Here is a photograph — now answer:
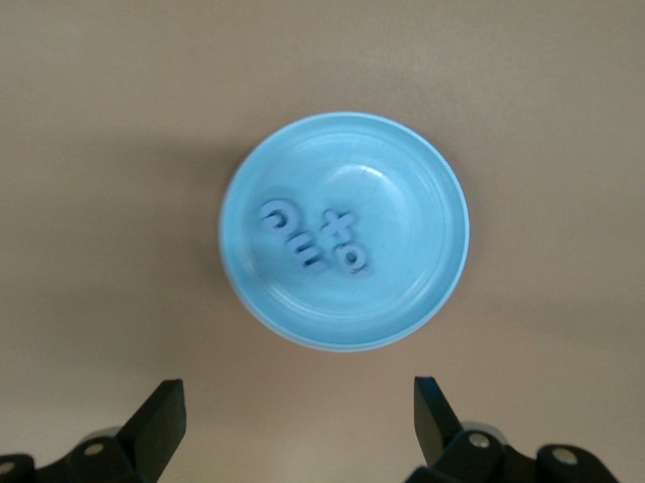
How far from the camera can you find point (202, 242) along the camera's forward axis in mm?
345

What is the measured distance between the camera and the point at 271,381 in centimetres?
38.3

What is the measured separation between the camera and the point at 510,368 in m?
0.366

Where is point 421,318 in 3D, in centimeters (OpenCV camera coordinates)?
(8.2, 6.4, 32.8)

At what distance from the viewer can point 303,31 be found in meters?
0.292

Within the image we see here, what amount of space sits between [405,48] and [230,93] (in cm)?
13.9

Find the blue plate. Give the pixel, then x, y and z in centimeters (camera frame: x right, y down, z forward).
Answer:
(443, 292), at (9.8, 4.1, 32.2)

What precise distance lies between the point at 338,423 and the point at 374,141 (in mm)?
278

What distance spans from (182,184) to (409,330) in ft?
0.750

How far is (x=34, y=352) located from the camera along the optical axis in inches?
15.22

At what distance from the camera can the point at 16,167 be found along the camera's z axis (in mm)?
333

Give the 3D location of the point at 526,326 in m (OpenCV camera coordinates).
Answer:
(0.184, 0.076, 0.353)

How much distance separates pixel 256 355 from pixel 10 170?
0.890 ft

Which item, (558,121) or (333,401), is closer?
(558,121)

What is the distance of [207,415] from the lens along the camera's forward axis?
1.309 feet

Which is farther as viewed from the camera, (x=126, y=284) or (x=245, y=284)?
(x=126, y=284)

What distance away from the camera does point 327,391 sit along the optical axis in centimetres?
38.4

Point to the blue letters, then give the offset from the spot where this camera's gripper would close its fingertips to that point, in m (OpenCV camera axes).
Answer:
(305, 244), offset (-0.005, -0.059, 0.171)

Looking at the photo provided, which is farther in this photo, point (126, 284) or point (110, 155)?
point (126, 284)
